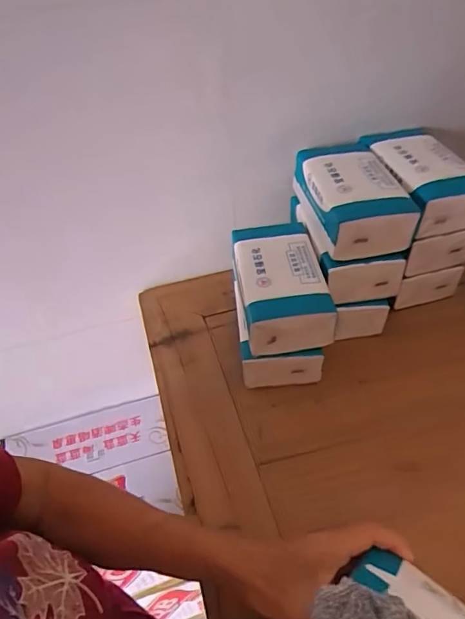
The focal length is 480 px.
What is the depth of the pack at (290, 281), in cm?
54.0
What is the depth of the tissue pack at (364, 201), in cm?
55.7
